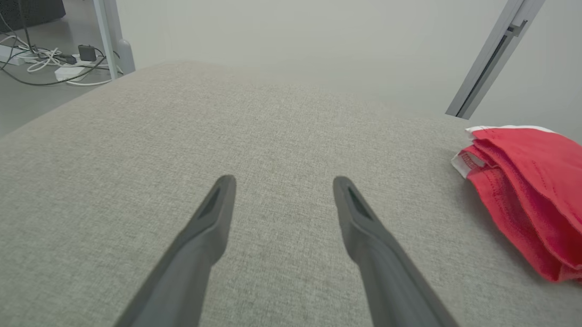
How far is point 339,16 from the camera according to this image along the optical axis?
62.5 cm

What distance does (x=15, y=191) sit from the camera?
185 mm

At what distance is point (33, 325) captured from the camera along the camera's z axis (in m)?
0.127

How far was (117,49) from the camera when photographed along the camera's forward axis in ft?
2.842

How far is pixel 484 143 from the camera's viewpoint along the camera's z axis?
22.9 cm

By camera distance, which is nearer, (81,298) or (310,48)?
(81,298)

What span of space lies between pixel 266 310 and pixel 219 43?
75.7 centimetres

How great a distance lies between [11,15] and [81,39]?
0.280 m

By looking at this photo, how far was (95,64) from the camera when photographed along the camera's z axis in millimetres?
1185

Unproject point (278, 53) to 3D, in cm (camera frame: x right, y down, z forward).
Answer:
(-3.3, -30.3, 71.7)

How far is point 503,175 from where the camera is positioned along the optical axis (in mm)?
202

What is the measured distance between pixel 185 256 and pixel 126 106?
0.292 m

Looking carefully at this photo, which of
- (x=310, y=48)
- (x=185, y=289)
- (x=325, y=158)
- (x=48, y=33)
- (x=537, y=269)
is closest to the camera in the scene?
(x=185, y=289)

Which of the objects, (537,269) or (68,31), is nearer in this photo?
(537,269)

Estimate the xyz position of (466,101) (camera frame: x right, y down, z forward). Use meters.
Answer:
(0.472, -0.167, 0.692)

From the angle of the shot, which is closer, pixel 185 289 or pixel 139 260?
pixel 185 289

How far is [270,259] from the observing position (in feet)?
0.545

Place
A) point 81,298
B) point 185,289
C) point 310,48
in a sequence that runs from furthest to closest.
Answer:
point 310,48, point 81,298, point 185,289

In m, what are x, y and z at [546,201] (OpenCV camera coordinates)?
(0.181, 0.027, 0.177)

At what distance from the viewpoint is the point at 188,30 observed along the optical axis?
2.424 feet

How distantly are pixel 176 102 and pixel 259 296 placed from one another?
247 millimetres

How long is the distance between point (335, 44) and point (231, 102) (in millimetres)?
454

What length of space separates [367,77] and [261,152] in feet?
1.802
